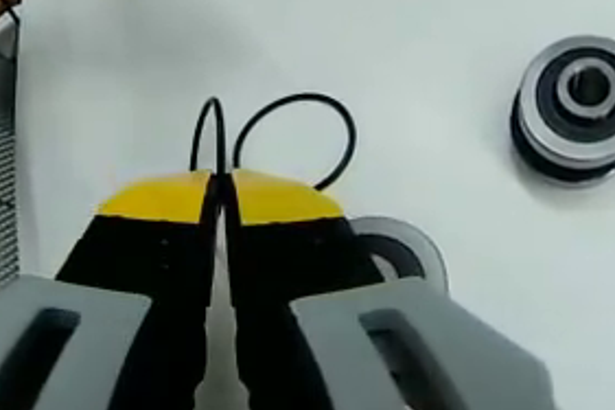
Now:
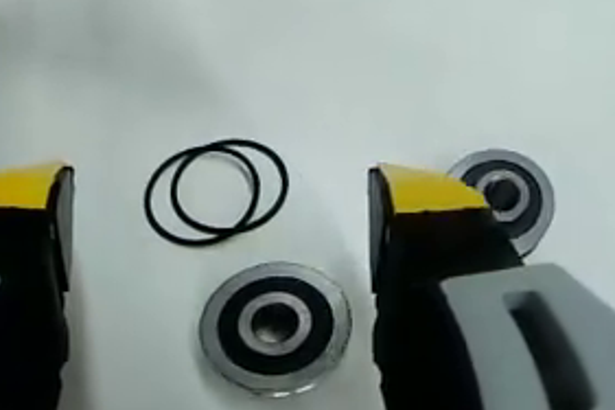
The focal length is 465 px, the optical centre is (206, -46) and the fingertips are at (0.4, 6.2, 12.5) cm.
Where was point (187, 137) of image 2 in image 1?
[241, 106]
